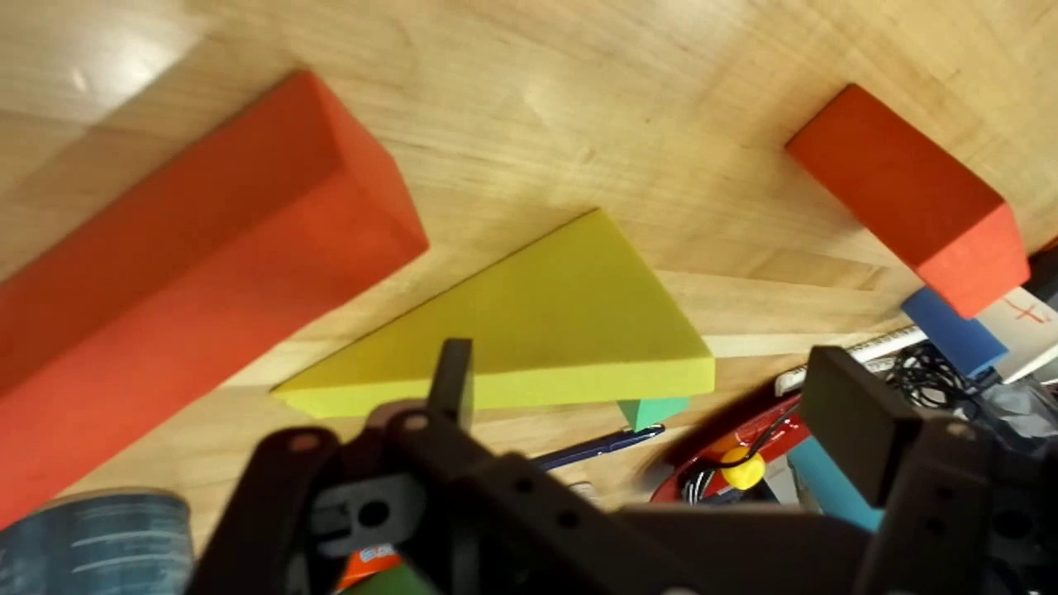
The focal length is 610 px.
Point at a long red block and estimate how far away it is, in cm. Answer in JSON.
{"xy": [266, 226], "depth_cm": 12.3}
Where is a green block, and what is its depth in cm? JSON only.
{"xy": [645, 411], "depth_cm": 32.5}
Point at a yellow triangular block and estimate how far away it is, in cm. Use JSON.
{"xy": [574, 323], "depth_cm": 21.4}
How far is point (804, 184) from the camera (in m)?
0.290
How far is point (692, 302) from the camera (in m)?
0.340
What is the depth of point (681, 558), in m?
0.084
